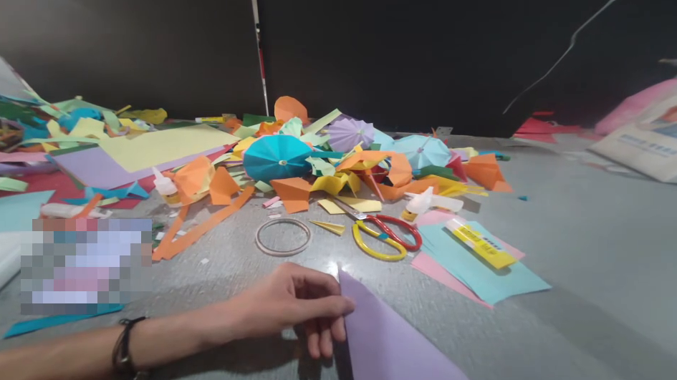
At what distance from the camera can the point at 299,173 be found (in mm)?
476

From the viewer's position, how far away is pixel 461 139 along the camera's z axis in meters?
0.828

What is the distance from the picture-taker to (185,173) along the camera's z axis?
358mm

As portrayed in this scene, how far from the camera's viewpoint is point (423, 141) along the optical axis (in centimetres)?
56.6

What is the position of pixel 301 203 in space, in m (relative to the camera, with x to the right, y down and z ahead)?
(-0.070, 0.034, 0.427)

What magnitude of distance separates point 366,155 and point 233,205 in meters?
0.269

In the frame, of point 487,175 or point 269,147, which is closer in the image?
point 269,147

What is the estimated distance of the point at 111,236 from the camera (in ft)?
0.931

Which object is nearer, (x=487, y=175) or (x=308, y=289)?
(x=308, y=289)

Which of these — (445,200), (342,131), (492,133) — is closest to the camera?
(445,200)

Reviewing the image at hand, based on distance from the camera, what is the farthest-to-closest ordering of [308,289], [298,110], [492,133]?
[492,133] → [298,110] → [308,289]

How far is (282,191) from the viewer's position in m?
0.424

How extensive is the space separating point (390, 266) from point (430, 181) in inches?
10.06

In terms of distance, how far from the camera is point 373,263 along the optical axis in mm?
336

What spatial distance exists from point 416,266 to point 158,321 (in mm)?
313

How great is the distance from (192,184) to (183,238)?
115 mm

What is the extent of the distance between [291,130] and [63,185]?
0.497 m

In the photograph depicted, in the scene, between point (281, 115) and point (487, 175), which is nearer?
point (487, 175)

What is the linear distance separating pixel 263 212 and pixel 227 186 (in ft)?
0.305

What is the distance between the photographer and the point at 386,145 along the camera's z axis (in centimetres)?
61.7

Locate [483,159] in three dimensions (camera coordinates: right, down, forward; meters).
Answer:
(0.335, -0.094, 0.605)

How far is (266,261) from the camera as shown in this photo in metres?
0.313

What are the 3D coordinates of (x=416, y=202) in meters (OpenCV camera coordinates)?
(0.119, 0.026, 0.385)
